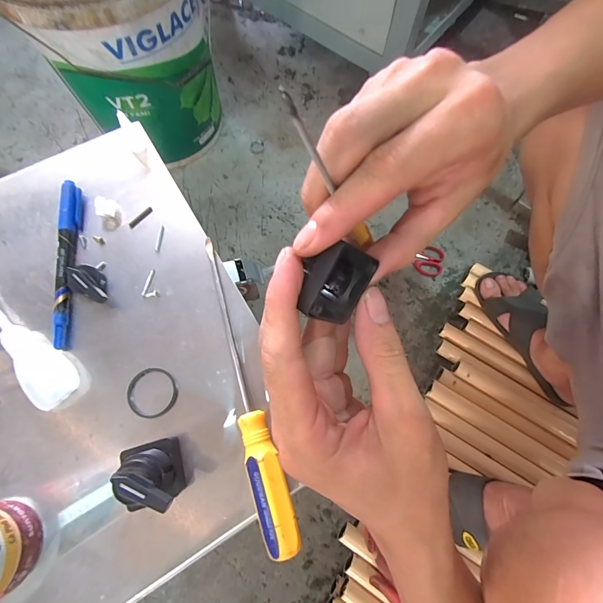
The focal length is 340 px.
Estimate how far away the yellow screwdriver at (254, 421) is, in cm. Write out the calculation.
Edges: (207, 238), (287, 560)
True size parallel to the image plane ≈ 23.3 cm
Apparent size = √((287 − 207)² + (560 − 238)²) = 332 px
Distance from the camera = focal length × true size ÷ apparent size = 340 × 23.3 ÷ 332 = 23.9 cm
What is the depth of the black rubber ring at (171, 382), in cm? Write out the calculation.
Edges: (126, 393), (178, 393)
True size parallel to the image plane ≈ 3.7 cm
Apparent size = 178 − 126 = 52 px
Distance from the camera = focal length × true size ÷ apparent size = 340 × 3.7 ÷ 52 = 24.2 cm
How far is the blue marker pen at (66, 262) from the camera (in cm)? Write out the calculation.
Edges: (73, 183), (58, 349)
True size parallel to the image plane ≈ 13.1 cm
Apparent size = √((73 − 58)² + (349 − 183)²) = 167 px
Distance from the camera = focal length × true size ÷ apparent size = 340 × 13.1 ÷ 167 = 26.7 cm
